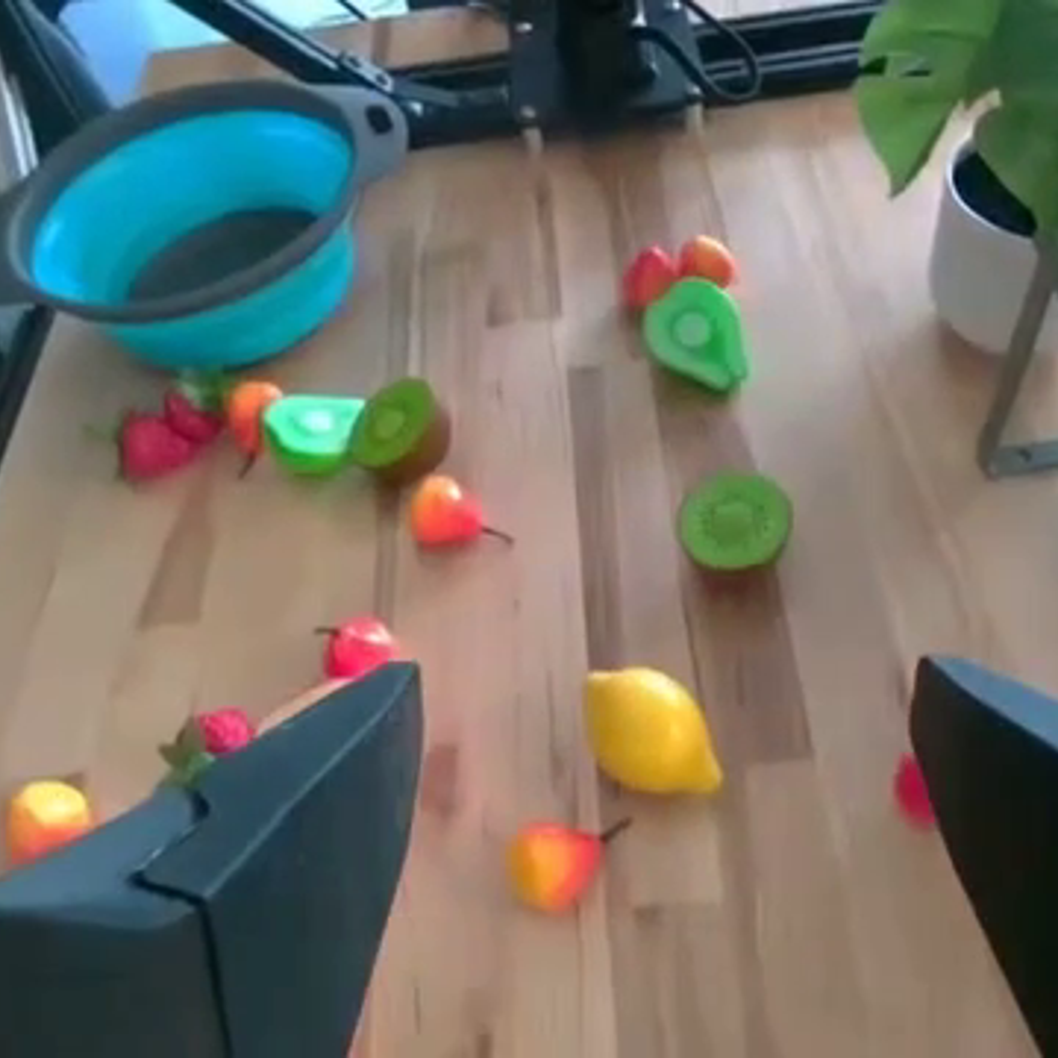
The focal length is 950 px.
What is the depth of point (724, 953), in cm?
34.2
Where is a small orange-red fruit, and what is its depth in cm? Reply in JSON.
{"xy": [553, 862], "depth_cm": 34.2}
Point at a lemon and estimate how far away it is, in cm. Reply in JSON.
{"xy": [650, 730], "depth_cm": 35.5}
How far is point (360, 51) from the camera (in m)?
0.721
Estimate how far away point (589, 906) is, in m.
0.357
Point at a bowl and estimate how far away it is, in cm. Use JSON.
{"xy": [192, 213], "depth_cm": 59.5}
